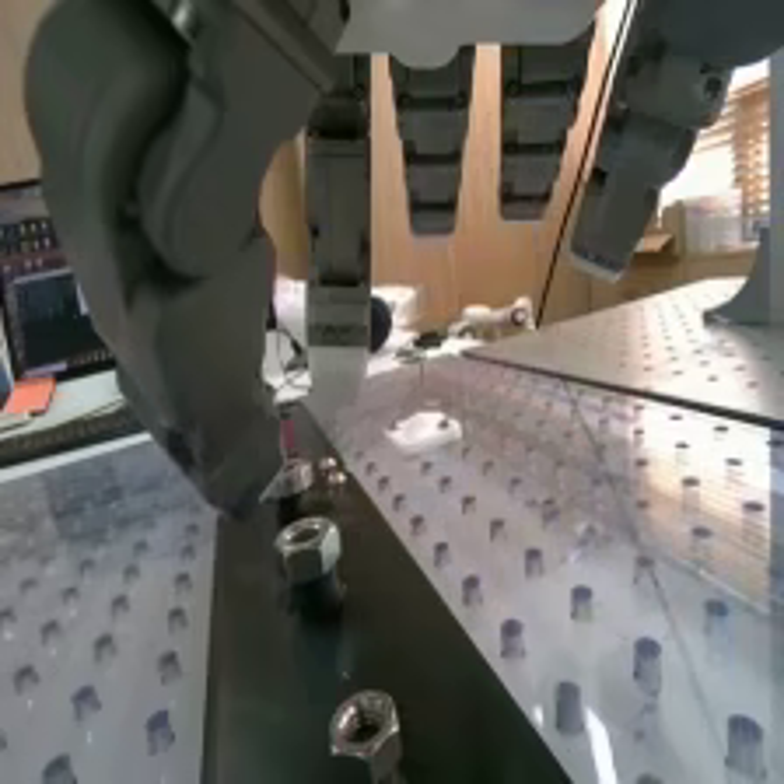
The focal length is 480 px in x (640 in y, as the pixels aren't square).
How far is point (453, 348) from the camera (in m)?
0.978
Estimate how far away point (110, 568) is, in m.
0.226
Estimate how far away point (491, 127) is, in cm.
301.9
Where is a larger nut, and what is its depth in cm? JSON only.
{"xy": [365, 729], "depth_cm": 9.4}
